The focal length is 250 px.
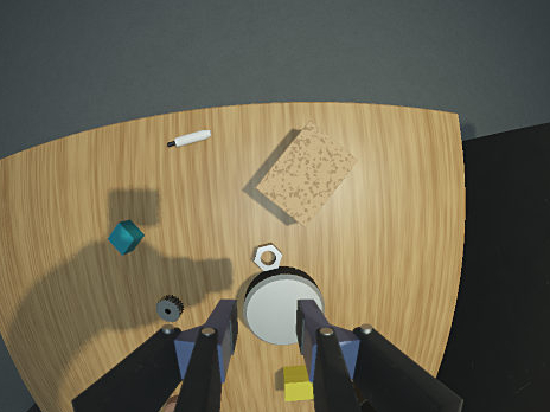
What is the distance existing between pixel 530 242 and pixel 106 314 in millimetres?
738

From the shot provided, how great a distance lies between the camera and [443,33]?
34.31 inches

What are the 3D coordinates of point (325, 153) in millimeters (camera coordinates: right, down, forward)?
(46, -48, 222)

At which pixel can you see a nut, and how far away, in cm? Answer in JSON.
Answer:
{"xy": [272, 263], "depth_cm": 25.9}

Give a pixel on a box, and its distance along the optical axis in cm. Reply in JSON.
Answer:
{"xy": [306, 174], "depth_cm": 22.2}

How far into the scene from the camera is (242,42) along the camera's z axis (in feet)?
2.770

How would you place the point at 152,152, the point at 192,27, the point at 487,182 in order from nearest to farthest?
the point at 152,152, the point at 487,182, the point at 192,27

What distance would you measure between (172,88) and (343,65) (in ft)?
2.227

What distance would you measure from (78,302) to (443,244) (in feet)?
1.675

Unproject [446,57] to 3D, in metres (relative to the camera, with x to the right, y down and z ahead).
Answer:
(0.851, -0.733, 0.880)

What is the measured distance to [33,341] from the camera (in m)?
0.261

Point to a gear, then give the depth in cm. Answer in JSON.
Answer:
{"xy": [170, 308], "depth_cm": 25.1}

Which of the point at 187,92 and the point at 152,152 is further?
the point at 187,92

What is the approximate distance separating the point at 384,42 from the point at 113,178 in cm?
114.4

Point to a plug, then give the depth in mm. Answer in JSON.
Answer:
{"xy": [190, 139], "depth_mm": 246}

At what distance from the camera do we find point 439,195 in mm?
272

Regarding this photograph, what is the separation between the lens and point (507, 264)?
364 mm

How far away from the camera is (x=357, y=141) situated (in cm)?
26.3

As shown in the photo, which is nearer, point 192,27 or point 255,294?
point 255,294

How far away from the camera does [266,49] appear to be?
851mm

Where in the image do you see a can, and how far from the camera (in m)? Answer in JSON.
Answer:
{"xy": [277, 303], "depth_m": 0.235}

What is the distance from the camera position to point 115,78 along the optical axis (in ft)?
2.714

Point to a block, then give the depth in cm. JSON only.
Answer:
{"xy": [126, 237], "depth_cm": 23.3}
